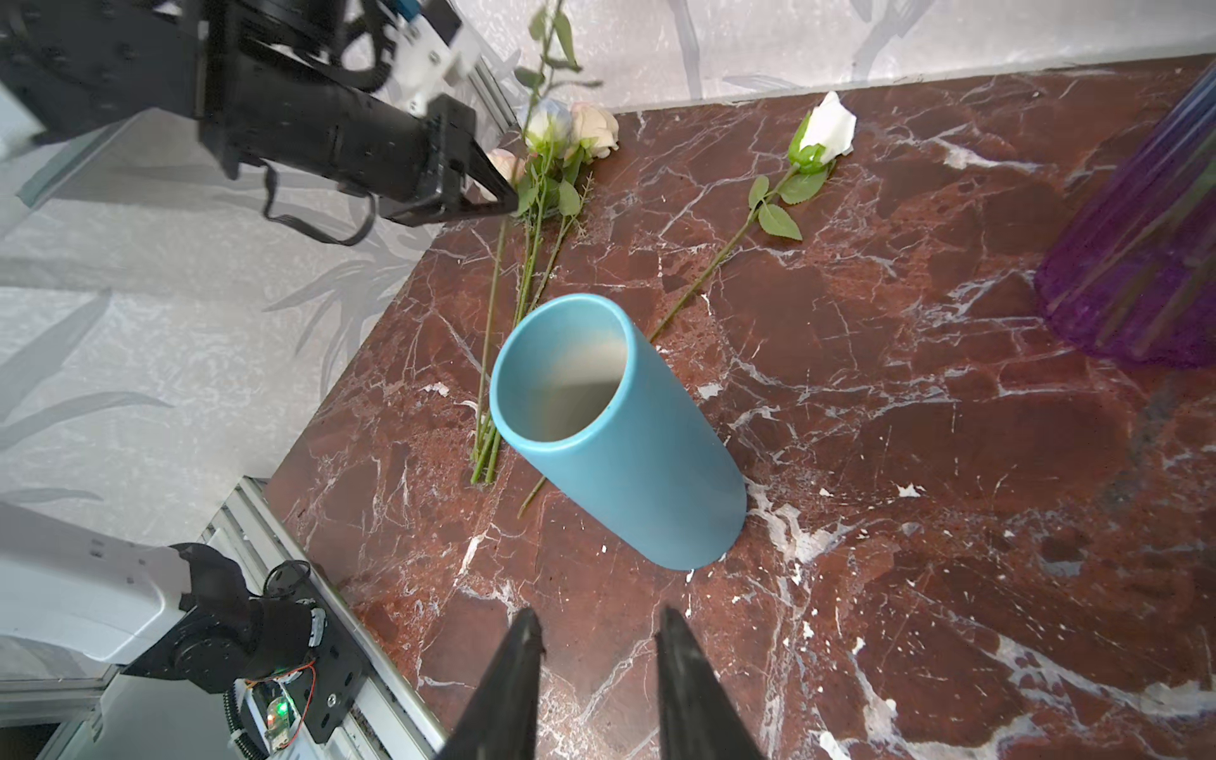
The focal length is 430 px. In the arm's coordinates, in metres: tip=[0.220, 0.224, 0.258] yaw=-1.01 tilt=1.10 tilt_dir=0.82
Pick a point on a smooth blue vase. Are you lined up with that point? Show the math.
Smooth blue vase: pixel (610, 425)
Going straight down, the gripper lands at: (753, 657)
Gap right in the picture ≈ -0.009 m
Gap up in the picture ≈ 0.066 m
Picture right, in the arm's axes = (cos(yaw), sin(yaw)) = (cos(-1.01), sin(-1.01)) = (0.532, -0.847)
Picture up, in the arm's axes = (-sin(yaw), cos(yaw)) = (0.847, 0.532)
Move = gap right · picture right + gap up · picture up = -0.009 · (0.532, -0.847) + 0.066 · (0.847, 0.532) = (0.051, 0.043) m
Goal = tip + move = (0.220, 0.224) + (0.051, 0.043) = (0.271, 0.267) m
Distance to move = √(0.051² + 0.043²) = 0.067 m
Lined up (within 0.02 m)? 0.067 ≥ 0.02, so no
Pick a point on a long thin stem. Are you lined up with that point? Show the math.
Long thin stem: pixel (724, 251)
Going straight down, the gripper lands at: (753, 657)
Gap right in the picture ≈ 0.040 m (as if seen from straight overhead; perspective puts the point's pixel left of the landing spot)
Gap up in the picture ≈ 0.333 m
Picture right, in the arm's axes = (cos(yaw), sin(yaw)) = (cos(-1.01), sin(-1.01)) = (0.532, -0.847)
Picture up, in the arm's axes = (-sin(yaw), cos(yaw)) = (0.847, 0.532)
Move = gap right · picture right + gap up · picture up = 0.040 · (0.532, -0.847) + 0.333 · (0.847, 0.532) = (0.303, 0.143) m
Goal = tip + move = (0.220, 0.224) + (0.303, 0.143) = (0.523, 0.367) m
Distance to move = √(0.303² + 0.143²) = 0.335 m
Lined up (within 0.02 m)? 0.335 ≥ 0.02, so no
